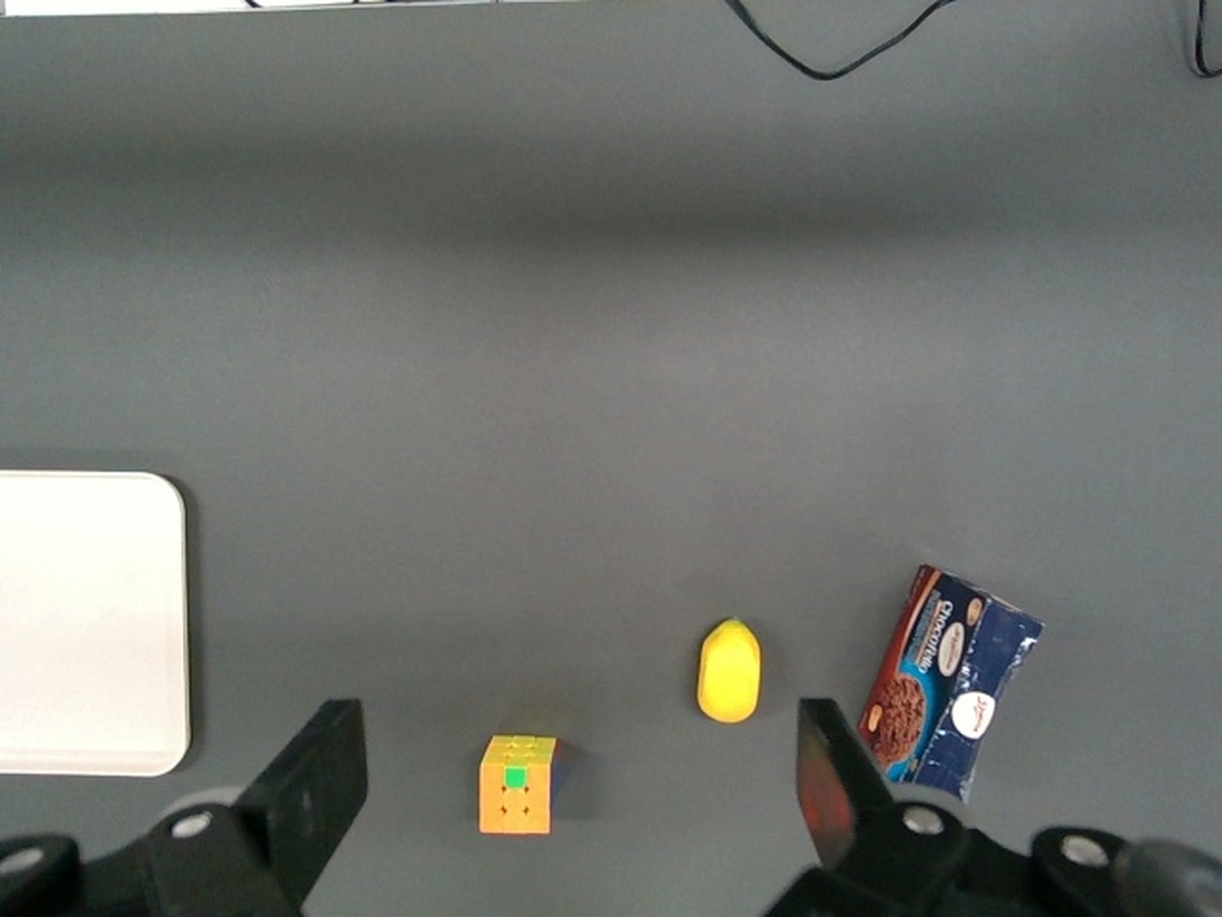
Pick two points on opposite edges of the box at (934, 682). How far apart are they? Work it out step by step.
Real size ≈ 8.4 cm
Edges: (884, 660), (994, 709)
Size in the image = √((994 - 884)² + (709 - 660)²) = 120 px
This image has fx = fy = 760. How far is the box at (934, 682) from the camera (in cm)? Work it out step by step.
Distance = focal length × real size / size in the image = 760 × 8.4 / 120 = 53.2 cm
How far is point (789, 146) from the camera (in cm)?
58.7
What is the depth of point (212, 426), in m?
0.615
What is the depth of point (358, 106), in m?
0.596
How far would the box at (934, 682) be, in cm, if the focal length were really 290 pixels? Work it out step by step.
Distance = focal length × real size / size in the image = 290 × 8.4 / 120 = 20.3 cm
